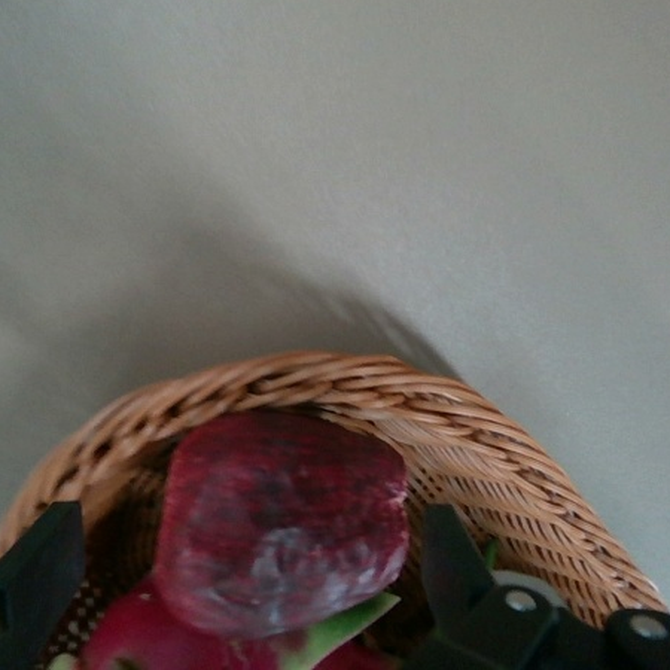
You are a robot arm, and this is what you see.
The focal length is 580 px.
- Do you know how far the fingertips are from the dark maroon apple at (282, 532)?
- 0.4in
